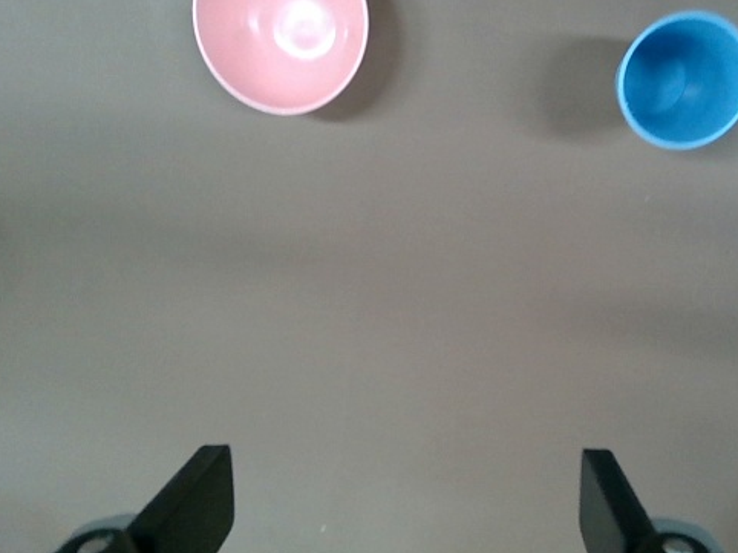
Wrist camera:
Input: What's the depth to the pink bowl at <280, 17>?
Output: 0.487 metres.
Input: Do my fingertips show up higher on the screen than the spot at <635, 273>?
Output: No.
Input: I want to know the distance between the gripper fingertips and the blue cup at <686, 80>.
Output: 0.411 metres.
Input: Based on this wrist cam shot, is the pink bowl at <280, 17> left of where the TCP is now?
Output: Yes.
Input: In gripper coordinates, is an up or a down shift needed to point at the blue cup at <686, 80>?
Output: Up.
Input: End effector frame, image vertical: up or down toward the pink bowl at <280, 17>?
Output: Up.
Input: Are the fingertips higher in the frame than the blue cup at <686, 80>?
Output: No.
